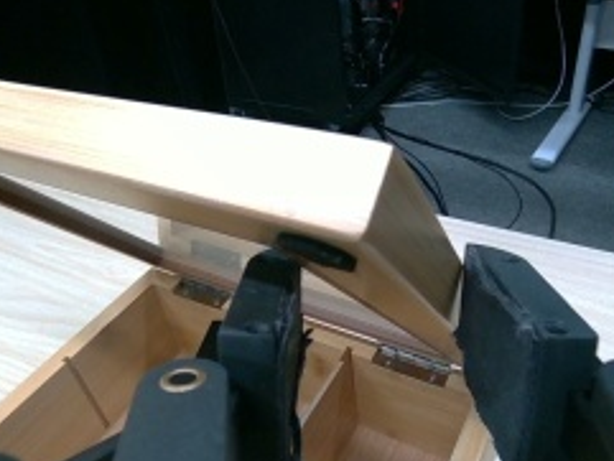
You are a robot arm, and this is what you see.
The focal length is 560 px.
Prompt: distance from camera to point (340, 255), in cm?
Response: Depth: 7.7 centimeters.

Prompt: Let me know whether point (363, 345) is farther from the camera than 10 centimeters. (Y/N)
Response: Y.

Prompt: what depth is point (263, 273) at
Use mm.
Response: I'd say 88 millimeters.

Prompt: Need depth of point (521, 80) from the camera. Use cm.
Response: Somewhere near 220.7 centimeters.

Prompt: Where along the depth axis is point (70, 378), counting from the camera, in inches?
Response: I'd estimate 12.2 inches.

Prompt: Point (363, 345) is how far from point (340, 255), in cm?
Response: They're about 22.0 centimeters apart.

